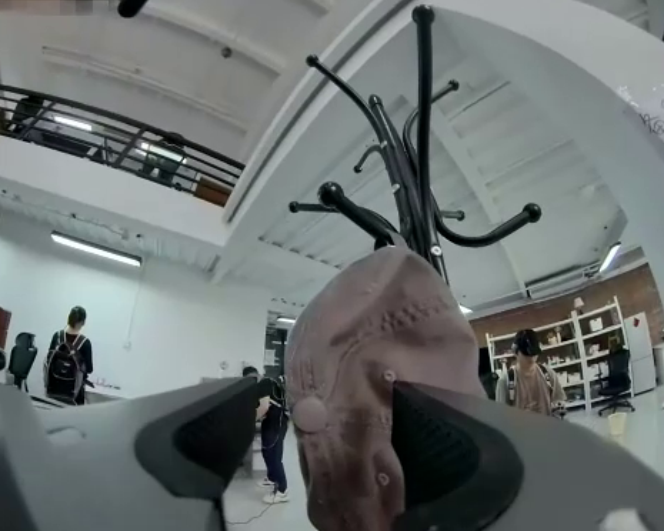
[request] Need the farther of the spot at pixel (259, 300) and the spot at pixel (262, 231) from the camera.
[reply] The spot at pixel (259, 300).
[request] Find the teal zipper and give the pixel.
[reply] No teal zipper in view.
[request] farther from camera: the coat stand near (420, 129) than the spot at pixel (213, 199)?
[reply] No.
